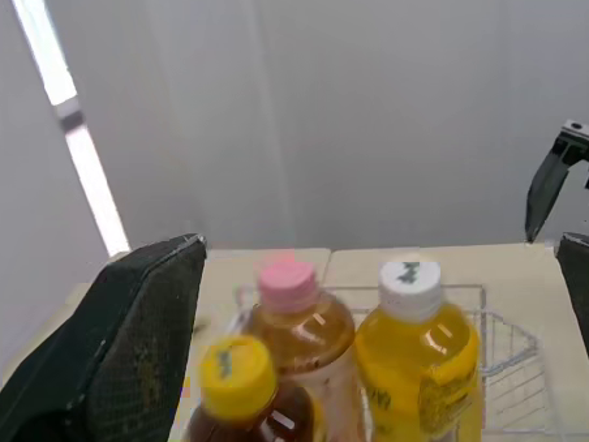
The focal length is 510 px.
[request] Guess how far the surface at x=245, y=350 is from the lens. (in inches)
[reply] Somewhere near 8.7 inches.
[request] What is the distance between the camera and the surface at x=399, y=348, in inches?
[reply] Estimated at 9.4 inches.
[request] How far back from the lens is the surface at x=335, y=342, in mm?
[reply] 265 millimetres or so.
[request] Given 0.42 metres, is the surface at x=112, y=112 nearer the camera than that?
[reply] No.
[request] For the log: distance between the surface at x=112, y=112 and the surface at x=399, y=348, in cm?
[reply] 81.1 centimetres or so.
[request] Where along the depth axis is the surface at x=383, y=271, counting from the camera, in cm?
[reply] I'd say 24.1 centimetres.
